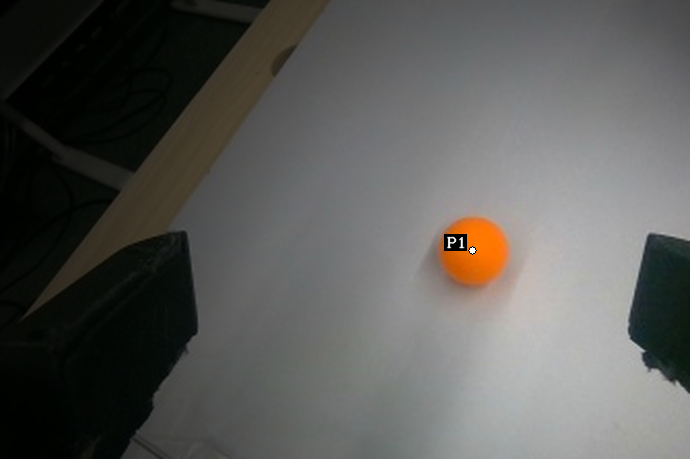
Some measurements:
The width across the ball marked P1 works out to 41 mm.
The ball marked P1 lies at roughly 253 mm from the camera.
